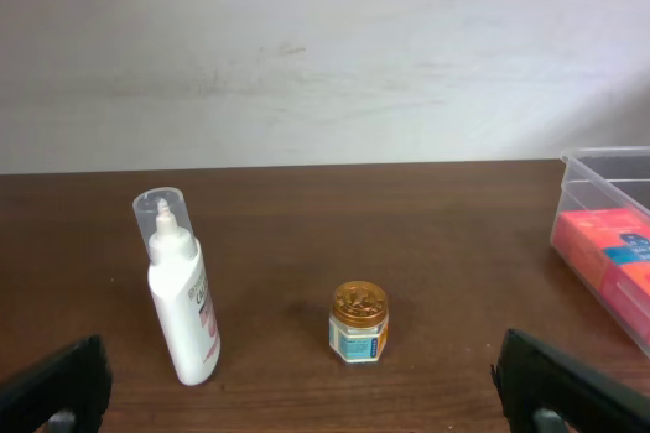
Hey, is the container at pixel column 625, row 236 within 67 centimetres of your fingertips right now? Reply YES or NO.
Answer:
YES.
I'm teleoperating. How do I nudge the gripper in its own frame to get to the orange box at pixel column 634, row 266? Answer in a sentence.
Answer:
The gripper should go 25.2 centimetres to the right, 10.1 centimetres down and 18.7 centimetres forward.
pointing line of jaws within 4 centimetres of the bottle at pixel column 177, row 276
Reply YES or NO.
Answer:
NO.
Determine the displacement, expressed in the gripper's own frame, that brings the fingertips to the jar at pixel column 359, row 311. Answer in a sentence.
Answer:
In the tool frame, the offset from the fingertips to the jar at pixel column 359, row 311 is 3.7 centimetres to the right, 11.4 centimetres down and 15.1 centimetres forward.
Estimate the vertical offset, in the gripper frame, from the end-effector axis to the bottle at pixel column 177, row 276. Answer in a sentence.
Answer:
For the arm to point straight at the bottle at pixel column 177, row 276, its up/down shift in the tool frame is 6.8 centimetres down.
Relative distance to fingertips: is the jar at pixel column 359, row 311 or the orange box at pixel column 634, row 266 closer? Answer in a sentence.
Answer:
The jar is closer.
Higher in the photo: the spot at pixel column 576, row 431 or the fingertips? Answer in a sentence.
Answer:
The fingertips are higher in the photo.
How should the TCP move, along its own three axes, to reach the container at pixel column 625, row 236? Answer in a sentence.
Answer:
The hand-frame displacement from the fingertips to the container at pixel column 625, row 236 is 26.0 centimetres to the right, 9.0 centimetres down and 21.3 centimetres forward.
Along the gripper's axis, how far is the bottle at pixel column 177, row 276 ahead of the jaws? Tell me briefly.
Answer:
Around 12.7 centimetres to go.
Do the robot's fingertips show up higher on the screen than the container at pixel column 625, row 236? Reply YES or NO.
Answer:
NO.
